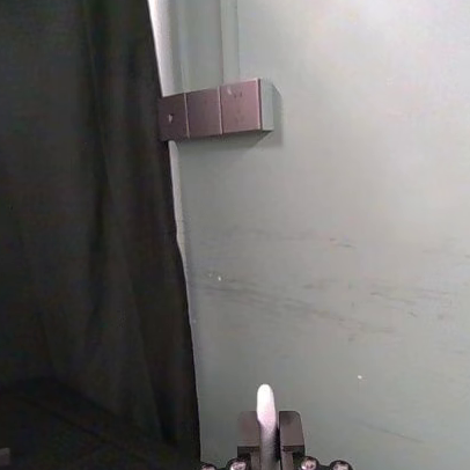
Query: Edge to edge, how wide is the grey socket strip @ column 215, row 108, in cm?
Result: 8.3cm.
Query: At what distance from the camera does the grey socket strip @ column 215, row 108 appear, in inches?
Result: 33.3in.
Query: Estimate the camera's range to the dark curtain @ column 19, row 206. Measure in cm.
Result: 87.1cm.
